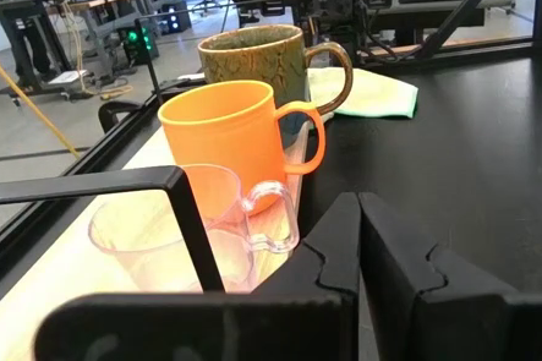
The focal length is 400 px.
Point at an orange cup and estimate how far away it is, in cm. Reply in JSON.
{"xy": [223, 140], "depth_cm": 26.5}
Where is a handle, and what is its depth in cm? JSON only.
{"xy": [293, 169], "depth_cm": 31.5}
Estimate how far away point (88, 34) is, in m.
3.86
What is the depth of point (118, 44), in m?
4.21
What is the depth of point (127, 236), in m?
0.18
